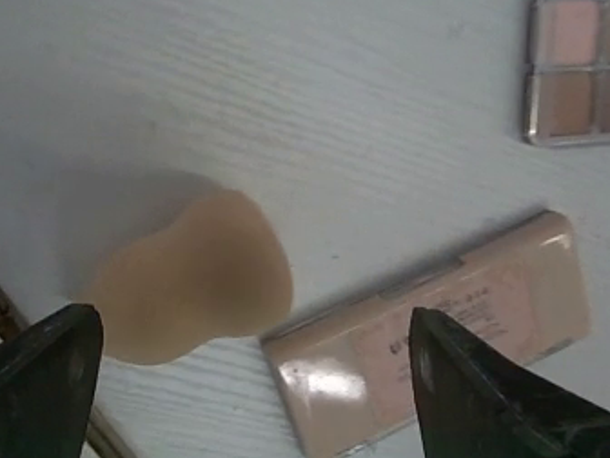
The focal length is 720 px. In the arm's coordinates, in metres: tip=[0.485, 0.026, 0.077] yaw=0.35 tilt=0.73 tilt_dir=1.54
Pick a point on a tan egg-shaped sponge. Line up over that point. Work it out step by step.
Tan egg-shaped sponge: at (204, 278)
Spot straight below the gripper: (222, 292)
Error right in the image ≈ -0.004 m
Error up in the image ≈ 0.004 m
Image right, in the arm's axes = (cos(yaw), sin(yaw)) = (cos(0.35), sin(0.35)) = (0.939, 0.343)
Image up, in the arm's axes = (-sin(yaw), cos(yaw)) = (-0.343, 0.939)
Move = error right * image right + error up * image up = -0.004 * (0.939, 0.343) + 0.004 * (-0.343, 0.939) = (-0.005, 0.002) m
Target = tip + move = (0.485, 0.026) + (-0.005, 0.002) = (0.480, 0.028) m
Length of the move = sqrt((-0.005)^2 + 0.002^2) = 0.005 m
Lined up before moving (within 0.02 m)? 0.005 < 0.02, so yes
